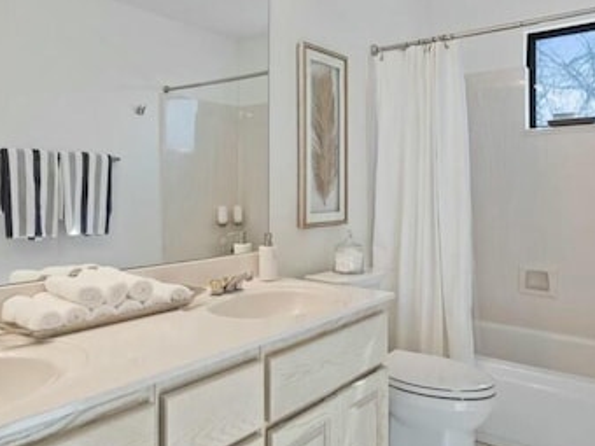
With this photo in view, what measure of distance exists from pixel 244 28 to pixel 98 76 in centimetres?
67

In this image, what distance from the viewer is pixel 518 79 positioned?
9.49 feet

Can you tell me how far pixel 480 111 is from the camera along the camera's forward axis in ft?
9.90

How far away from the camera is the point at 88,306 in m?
1.25

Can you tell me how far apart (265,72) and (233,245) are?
71 cm

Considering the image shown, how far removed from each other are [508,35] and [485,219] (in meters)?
1.12

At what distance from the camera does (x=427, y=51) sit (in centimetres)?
243

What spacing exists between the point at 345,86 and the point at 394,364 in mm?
1330

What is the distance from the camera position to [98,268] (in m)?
1.44

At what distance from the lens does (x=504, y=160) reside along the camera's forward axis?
2.96m

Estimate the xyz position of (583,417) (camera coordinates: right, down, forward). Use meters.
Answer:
(1.21, 0.82, 2.13)

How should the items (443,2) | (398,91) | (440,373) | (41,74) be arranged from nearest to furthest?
(41,74)
(440,373)
(398,91)
(443,2)

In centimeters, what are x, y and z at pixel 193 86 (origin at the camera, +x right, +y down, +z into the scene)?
(-37, -49, 173)

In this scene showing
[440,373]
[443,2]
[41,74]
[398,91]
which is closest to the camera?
[41,74]

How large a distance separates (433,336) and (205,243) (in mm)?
1287

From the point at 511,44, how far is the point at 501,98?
13.1 inches

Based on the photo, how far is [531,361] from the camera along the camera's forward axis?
2884 millimetres

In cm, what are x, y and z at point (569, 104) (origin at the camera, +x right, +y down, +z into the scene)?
(157, -69, 282)

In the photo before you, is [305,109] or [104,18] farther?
[305,109]

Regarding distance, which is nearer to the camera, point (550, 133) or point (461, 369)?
point (461, 369)

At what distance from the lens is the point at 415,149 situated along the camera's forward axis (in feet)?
8.20

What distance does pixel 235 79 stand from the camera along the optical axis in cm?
189

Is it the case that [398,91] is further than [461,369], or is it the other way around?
[398,91]
